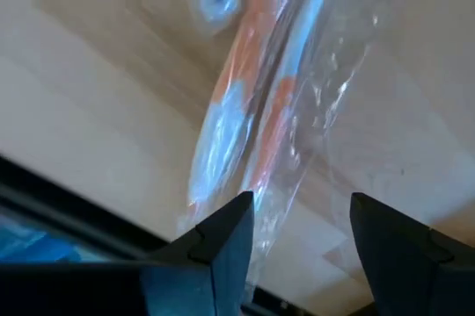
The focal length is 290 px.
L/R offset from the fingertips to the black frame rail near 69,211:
4.3 inches left
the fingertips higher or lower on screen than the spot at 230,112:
lower
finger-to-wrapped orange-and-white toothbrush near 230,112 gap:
1.8 inches
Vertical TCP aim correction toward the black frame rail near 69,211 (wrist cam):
down
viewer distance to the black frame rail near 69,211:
5.3 inches
